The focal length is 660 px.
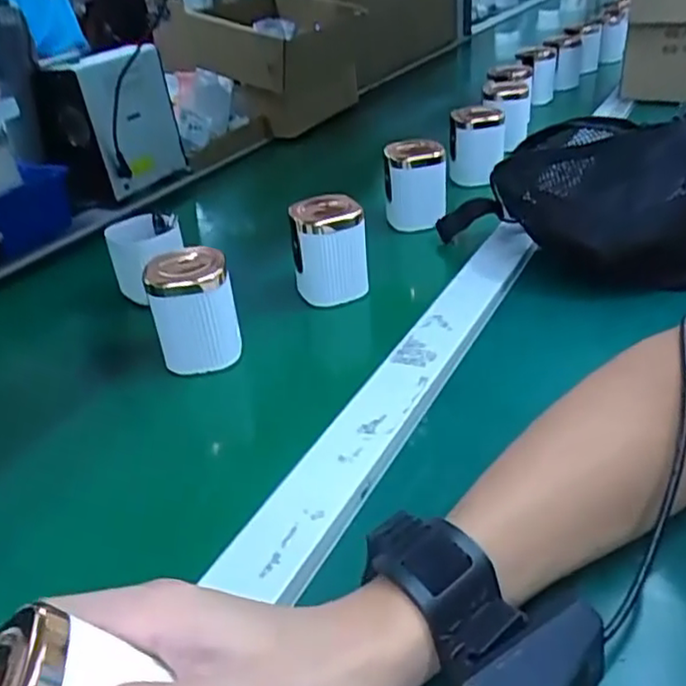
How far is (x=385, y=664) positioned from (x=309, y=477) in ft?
0.47

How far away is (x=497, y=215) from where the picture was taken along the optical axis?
0.58m

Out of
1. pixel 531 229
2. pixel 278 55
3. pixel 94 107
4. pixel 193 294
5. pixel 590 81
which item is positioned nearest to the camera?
pixel 193 294

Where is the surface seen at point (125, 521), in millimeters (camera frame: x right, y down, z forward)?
(-150, 123, 456)

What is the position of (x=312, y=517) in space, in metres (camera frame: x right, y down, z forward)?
(-0.016, 0.089, 0.338)

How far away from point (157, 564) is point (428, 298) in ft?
1.07

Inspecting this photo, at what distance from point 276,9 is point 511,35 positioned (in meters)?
1.15

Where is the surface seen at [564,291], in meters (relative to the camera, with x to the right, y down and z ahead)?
(0.171, -0.040, 0.511)

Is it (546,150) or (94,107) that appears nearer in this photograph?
(546,150)

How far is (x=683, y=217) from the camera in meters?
0.50

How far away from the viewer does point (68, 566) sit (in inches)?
17.36

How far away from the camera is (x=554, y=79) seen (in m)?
1.02

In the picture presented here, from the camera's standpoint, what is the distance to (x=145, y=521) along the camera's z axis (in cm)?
46.1

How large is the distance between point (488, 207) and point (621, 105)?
48.8 centimetres

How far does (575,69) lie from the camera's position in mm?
1078

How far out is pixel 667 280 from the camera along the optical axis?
503 millimetres

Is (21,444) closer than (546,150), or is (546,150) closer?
(21,444)

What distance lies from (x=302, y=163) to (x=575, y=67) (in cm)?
49.6

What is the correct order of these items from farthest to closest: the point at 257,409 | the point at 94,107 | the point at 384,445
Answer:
the point at 94,107 > the point at 257,409 > the point at 384,445

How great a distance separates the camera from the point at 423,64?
55.51 inches

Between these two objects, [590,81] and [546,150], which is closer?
[546,150]

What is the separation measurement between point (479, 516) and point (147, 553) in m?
0.28

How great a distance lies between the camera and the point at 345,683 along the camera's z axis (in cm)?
21.1
